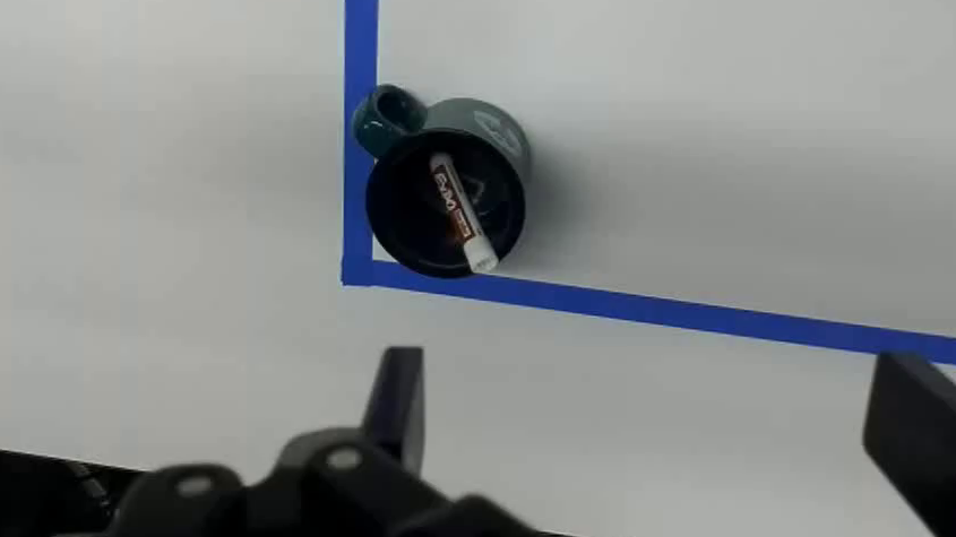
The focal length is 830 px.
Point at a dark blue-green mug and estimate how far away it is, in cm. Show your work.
Position in the image: (397, 226)
Opposite edges: (368, 176), (524, 191)
Span in pixels = √((524 − 368)² + (191 − 176)²) = 157 px
True span ≈ 9.9 cm
Depth = focal length × true span ÷ span in pixels = 830 × 9.9 ÷ 157 = 52.3 cm
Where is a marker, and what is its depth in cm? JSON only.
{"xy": [461, 215], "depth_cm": 53.8}
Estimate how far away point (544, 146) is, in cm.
59.7
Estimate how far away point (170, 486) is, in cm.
10.7
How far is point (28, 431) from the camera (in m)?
0.796
